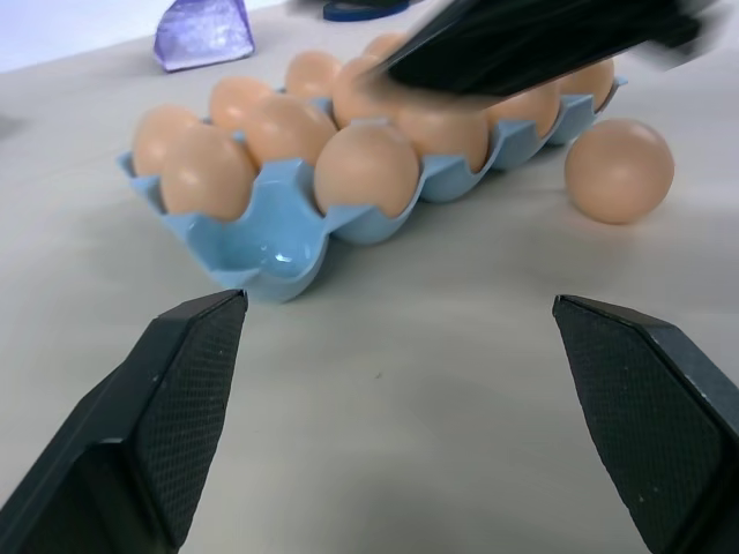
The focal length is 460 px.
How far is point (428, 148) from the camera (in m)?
0.20
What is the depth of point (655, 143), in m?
0.18
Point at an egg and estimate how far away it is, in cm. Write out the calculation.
Location: (367, 166)
Opposite edges: (317, 165), (420, 172)
Apparent span = √((420 − 317)² + (172 − 165)²) = 103 px
Physical span ≈ 4.2 cm
Depth = focal length × physical span ÷ apparent span = 460 × 4.2 ÷ 103 = 18.8 cm
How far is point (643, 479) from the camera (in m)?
0.07
